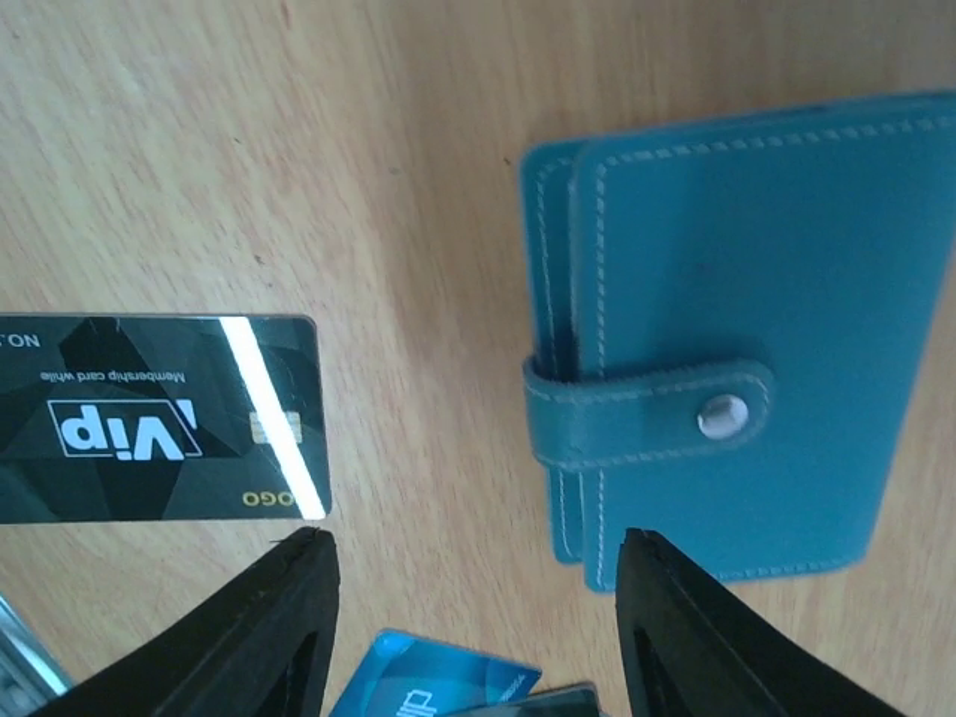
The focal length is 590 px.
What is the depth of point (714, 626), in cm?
6.5
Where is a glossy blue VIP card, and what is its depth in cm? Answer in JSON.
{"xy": [410, 675], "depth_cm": 17.5}
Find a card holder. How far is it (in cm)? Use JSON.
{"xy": [735, 272], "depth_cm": 10.4}
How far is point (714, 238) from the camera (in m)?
0.10
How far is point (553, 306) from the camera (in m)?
0.12
